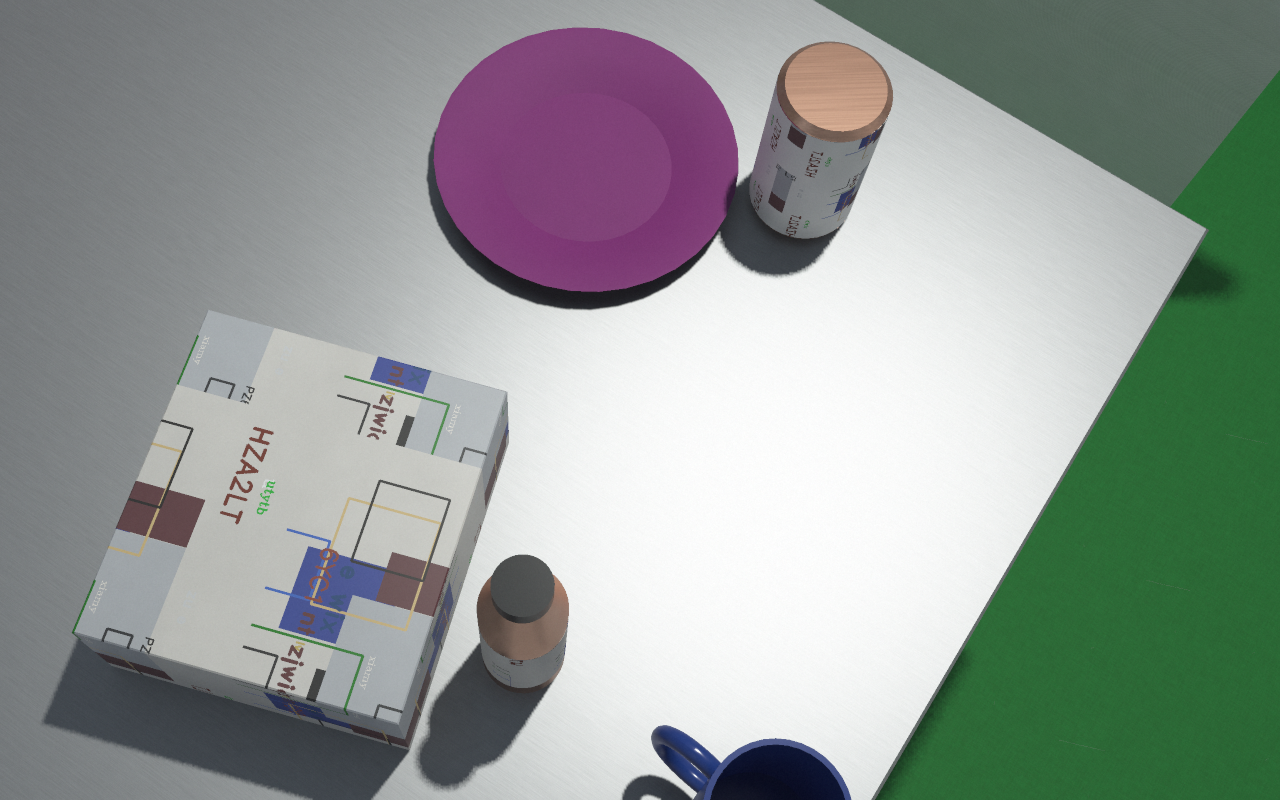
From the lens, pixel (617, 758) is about 0.81 m away.
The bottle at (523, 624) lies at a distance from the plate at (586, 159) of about 0.35 m.
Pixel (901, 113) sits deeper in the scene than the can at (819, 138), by 0.15 m.
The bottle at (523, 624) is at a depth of 0.71 m.
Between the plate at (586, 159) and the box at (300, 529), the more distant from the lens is the plate.
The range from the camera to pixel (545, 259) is 0.91 m.
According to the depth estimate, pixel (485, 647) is 0.76 m from the camera.
